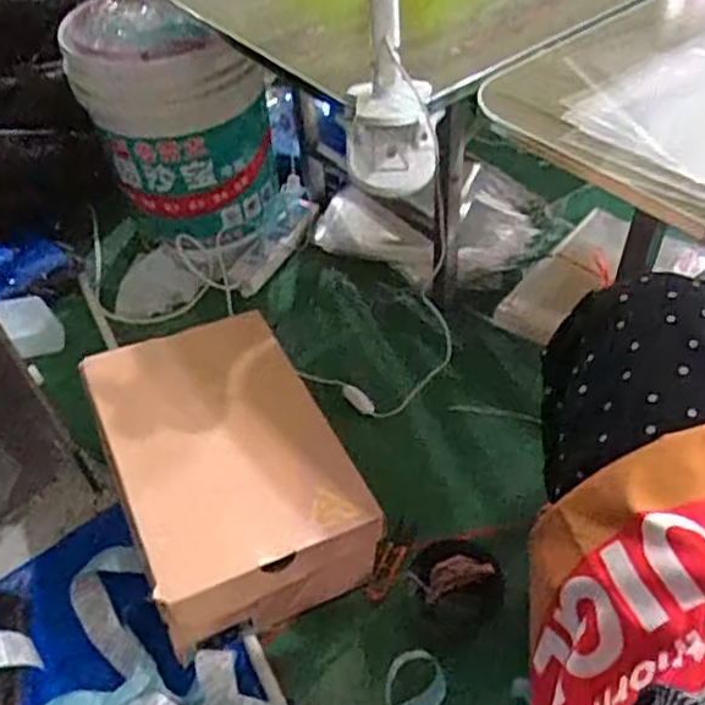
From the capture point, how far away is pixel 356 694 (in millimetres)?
814

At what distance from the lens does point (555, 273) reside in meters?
1.218

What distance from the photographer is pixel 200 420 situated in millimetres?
962

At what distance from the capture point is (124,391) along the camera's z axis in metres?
0.946

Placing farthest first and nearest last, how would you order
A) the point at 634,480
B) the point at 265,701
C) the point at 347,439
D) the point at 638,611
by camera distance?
the point at 347,439, the point at 265,701, the point at 634,480, the point at 638,611

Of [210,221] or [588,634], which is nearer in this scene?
[588,634]

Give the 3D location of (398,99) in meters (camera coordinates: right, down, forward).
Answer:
(0.043, -0.235, 0.703)

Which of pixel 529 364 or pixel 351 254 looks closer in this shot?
pixel 529 364

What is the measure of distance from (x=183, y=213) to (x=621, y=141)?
79.5cm

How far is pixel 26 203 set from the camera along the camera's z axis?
1337 mm

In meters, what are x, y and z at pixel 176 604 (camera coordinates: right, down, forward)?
(-0.173, 0.248, 0.744)

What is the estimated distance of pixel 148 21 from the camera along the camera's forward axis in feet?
4.127

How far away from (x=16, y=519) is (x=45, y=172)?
603 mm

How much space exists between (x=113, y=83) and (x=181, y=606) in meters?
0.781

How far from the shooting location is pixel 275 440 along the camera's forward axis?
899mm

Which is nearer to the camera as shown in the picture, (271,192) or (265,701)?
(265,701)

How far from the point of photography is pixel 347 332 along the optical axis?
125.5 centimetres

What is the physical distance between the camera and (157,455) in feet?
2.814

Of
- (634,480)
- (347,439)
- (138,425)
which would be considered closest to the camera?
(634,480)

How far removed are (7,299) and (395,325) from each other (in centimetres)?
63.6

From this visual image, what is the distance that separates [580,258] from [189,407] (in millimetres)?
681

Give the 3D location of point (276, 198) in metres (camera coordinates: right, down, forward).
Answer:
(-0.139, -0.283, 1.390)

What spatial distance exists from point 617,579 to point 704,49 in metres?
0.618
